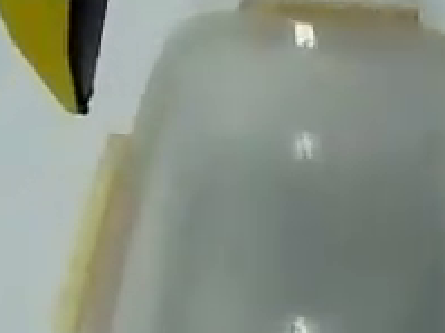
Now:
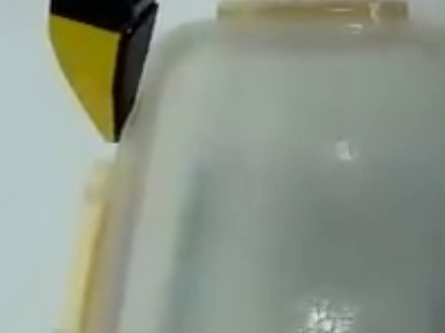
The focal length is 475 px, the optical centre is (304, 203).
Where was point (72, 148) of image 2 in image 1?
out of view
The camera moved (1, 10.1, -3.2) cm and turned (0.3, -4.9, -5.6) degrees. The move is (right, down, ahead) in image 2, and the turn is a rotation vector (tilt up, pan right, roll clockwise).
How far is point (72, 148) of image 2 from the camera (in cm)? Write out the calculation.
Match in image 1: out of view, so can't triangulate
Depth by eye ≈ 21.5 cm
